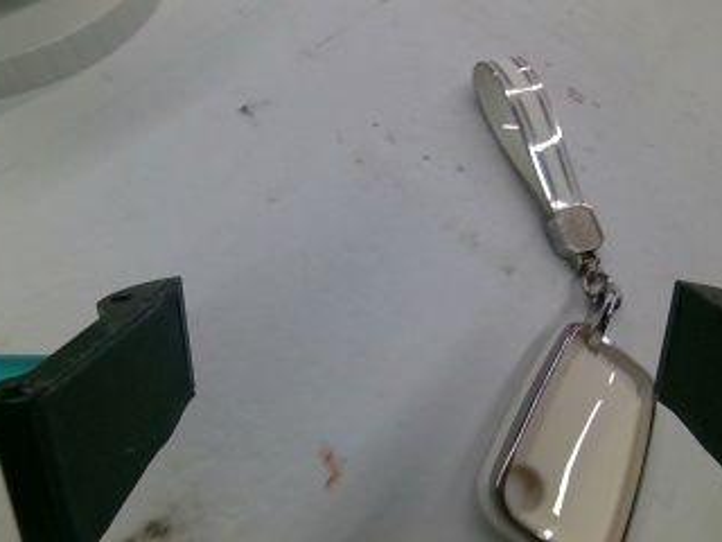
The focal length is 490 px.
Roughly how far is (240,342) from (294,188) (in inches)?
2.40

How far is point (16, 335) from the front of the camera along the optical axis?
0.152 m

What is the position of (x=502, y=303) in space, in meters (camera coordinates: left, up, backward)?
(-0.050, -0.011, -0.171)

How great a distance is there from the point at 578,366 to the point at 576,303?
3.0 cm

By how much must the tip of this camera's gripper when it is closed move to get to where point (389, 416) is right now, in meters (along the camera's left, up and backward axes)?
(0.004, -0.038, -0.038)

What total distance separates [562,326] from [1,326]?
0.597 feet

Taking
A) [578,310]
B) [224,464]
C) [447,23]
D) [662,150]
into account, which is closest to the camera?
[224,464]

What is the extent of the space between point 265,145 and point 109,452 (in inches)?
5.61

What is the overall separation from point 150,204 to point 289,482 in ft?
0.347

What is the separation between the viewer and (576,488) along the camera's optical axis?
5.42 inches

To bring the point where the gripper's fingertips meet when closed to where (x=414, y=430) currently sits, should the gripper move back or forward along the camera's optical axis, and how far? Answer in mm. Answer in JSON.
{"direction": "forward", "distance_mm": 37}

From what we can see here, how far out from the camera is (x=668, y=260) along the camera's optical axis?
0.185 meters

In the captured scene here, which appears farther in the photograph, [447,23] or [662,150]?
[447,23]

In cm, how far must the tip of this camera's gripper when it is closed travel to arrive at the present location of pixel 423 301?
5.6

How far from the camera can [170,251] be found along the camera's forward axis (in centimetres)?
16.8

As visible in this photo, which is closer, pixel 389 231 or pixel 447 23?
pixel 389 231

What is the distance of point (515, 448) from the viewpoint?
0.459ft

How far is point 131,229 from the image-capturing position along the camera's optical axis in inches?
6.71

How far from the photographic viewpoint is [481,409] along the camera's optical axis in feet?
0.508

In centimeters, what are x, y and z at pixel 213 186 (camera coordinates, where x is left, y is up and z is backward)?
(5.4, 3.1, -18.0)

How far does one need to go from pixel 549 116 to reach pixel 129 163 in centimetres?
15.8

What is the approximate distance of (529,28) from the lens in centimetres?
23.5

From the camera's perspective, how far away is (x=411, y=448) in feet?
0.486

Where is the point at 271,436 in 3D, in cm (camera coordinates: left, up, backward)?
(2.6, -4.9, -14.6)

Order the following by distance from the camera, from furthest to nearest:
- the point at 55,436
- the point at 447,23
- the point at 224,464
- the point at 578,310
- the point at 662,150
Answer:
the point at 447,23 > the point at 662,150 > the point at 578,310 > the point at 224,464 > the point at 55,436

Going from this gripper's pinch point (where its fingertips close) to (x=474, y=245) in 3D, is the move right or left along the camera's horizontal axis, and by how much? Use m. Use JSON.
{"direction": "right", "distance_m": 0.029}

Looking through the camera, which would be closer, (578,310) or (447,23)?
(578,310)
